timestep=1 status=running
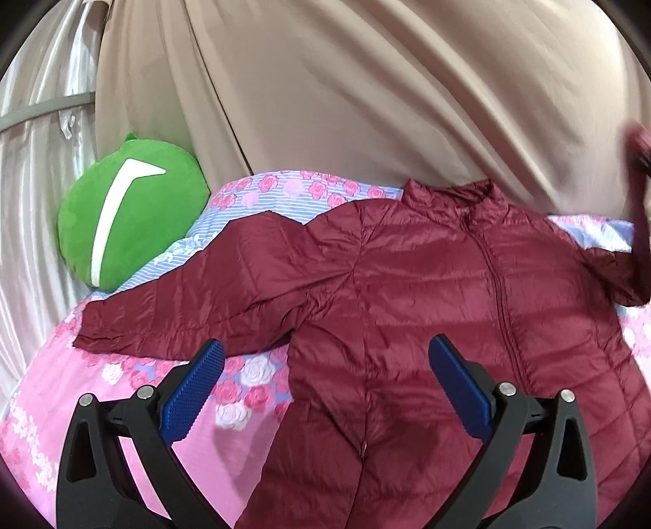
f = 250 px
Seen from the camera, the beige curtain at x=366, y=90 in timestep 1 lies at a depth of 31.8 cm.
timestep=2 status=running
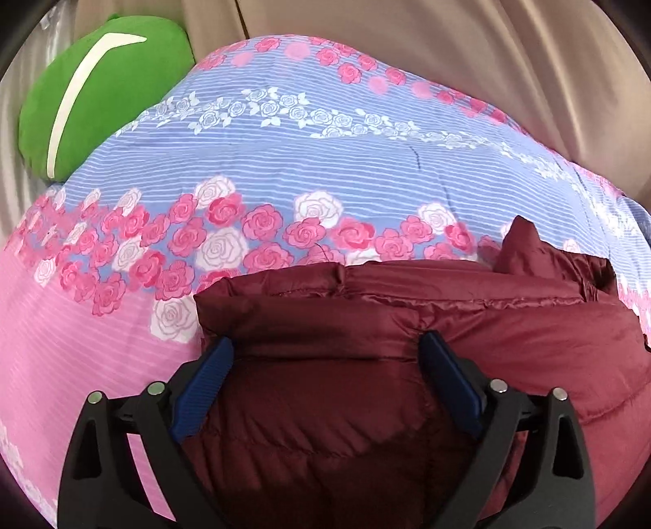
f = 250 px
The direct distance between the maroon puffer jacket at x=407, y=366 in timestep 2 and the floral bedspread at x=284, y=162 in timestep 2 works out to 19.4 cm.
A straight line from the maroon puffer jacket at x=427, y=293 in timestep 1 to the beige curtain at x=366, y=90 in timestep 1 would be 31.5 cm long.
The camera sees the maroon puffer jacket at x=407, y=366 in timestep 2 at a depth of 10.0 cm.
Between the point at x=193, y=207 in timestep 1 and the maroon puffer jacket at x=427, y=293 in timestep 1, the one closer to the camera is the maroon puffer jacket at x=427, y=293 in timestep 1.
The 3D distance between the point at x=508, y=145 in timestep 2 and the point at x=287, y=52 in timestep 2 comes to 34.0 cm.
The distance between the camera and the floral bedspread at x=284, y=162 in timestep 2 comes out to 21.4 cm.
